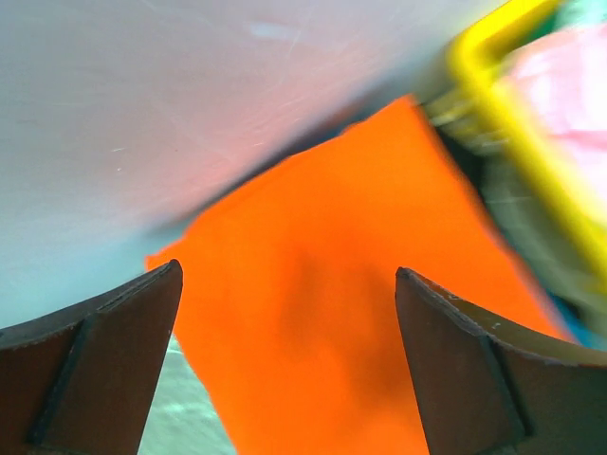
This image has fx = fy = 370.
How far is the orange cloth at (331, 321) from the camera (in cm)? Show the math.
Physical size ≈ 19.9 cm
Edge pixels: (213, 400), (482, 222)
Size in the image = sqrt((482 - 213)^2 + (400 - 222)^2) = 323 px
Distance from the camera = focal length * physical size / size in the image = 370 * 19.9 / 323 = 22.8 cm
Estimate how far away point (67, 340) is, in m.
0.079
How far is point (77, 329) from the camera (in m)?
0.083
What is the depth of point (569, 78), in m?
0.234
